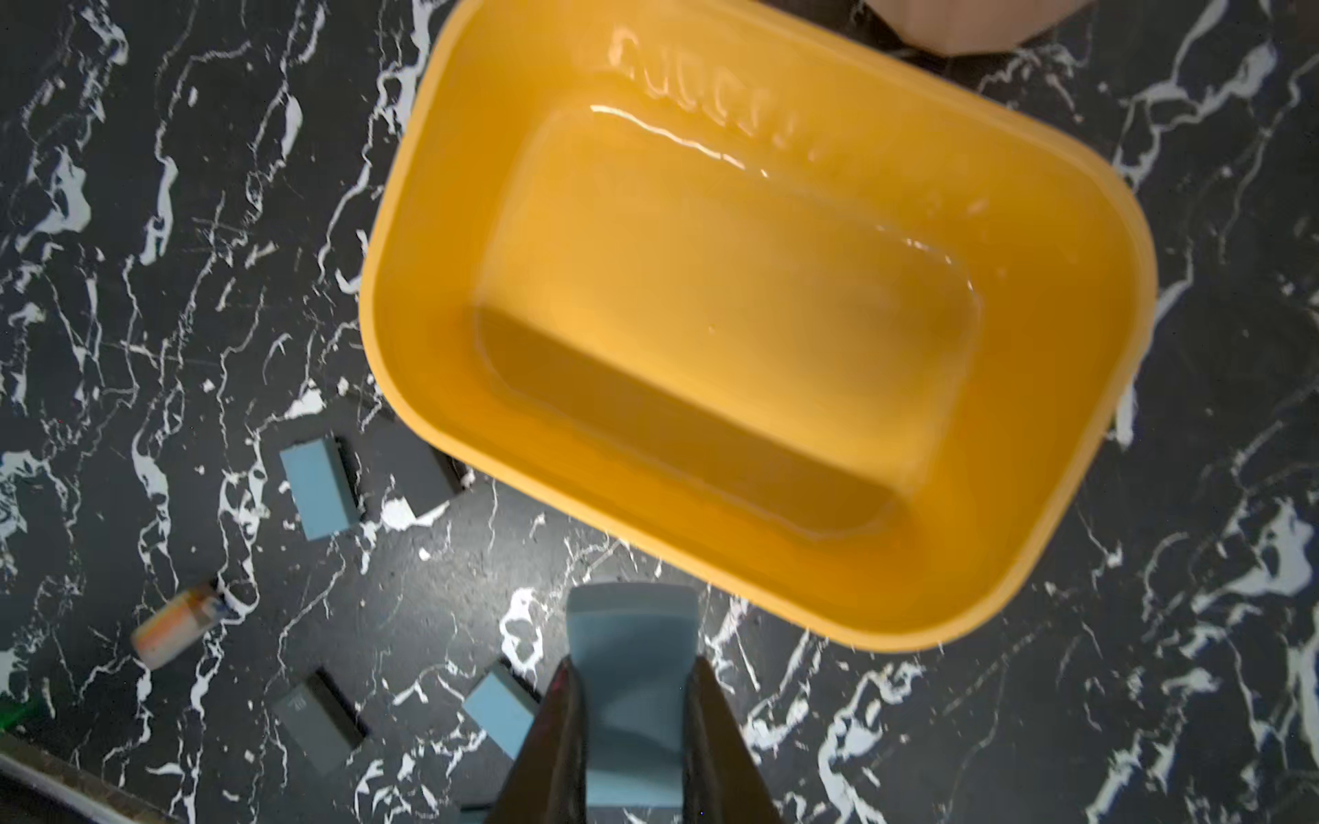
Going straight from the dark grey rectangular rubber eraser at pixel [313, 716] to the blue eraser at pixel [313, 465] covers 12.4 centimetres.
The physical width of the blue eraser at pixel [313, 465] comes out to 2.7 centimetres.
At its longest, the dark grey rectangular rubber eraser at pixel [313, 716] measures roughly 4.4 centimetres.
